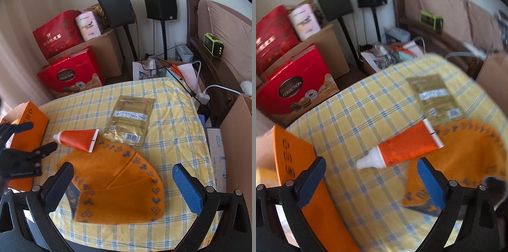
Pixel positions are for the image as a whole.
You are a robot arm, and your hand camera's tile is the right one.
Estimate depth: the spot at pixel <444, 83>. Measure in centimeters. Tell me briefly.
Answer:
In camera coordinates, the spot at pixel <444, 83> has a depth of 23.7 centimeters.
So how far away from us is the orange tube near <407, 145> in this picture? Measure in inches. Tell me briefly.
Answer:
The orange tube near <407, 145> lies at roughly 6.3 inches from the camera.
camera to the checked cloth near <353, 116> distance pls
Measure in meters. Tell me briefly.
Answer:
The z-distance from the camera to the checked cloth near <353, 116> is 0.220 meters.
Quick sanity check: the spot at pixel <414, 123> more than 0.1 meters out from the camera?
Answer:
Yep.
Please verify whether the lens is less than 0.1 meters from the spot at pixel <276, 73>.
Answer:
Nope.
